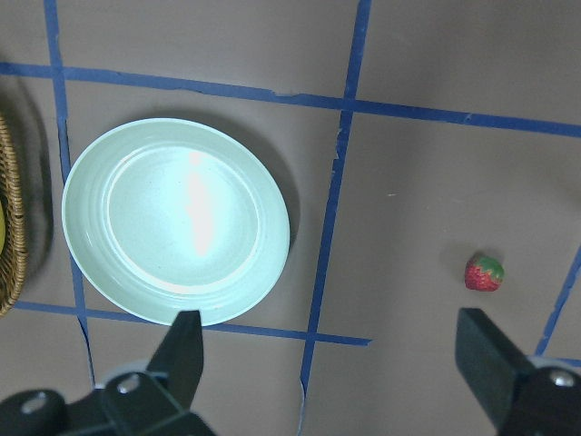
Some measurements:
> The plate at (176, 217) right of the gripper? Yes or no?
No
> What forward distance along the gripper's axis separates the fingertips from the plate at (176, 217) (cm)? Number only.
22.4
